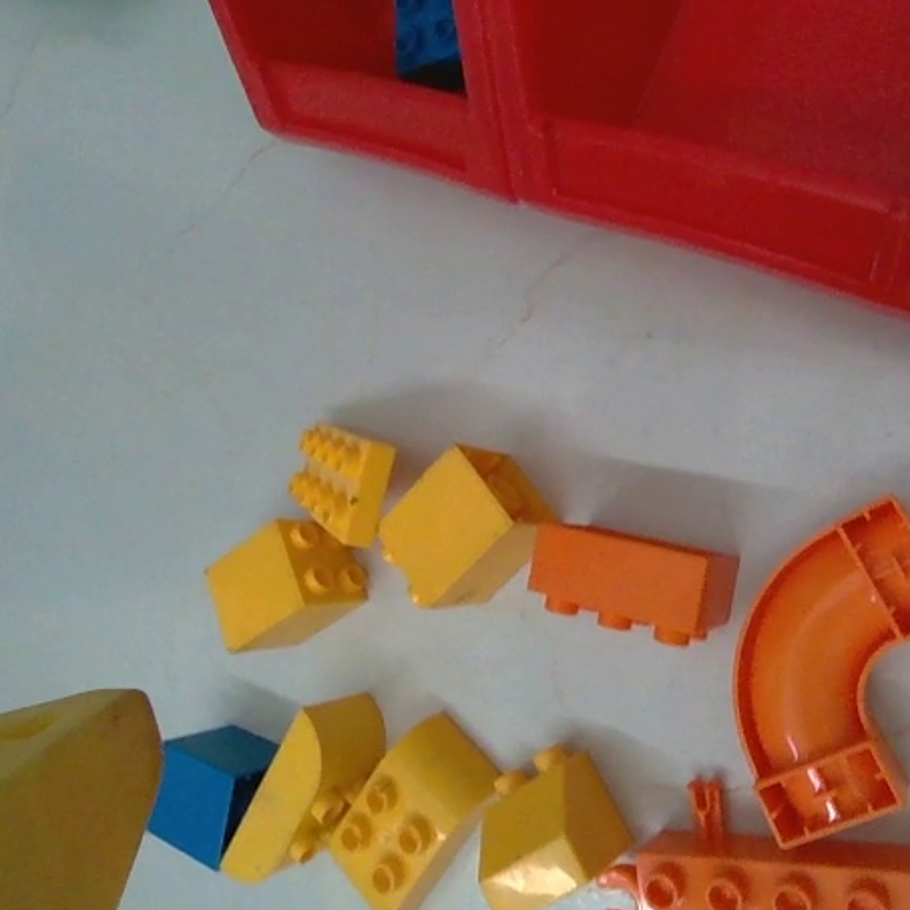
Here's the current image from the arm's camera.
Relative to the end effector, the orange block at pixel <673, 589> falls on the right.
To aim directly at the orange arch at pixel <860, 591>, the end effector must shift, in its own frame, down.
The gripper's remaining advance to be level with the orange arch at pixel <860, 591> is 8.7 cm.
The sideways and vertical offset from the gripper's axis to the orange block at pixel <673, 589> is 3.1 cm right and 4.5 cm down.
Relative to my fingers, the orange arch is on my right.
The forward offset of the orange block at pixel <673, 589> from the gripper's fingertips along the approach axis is 8.9 cm.
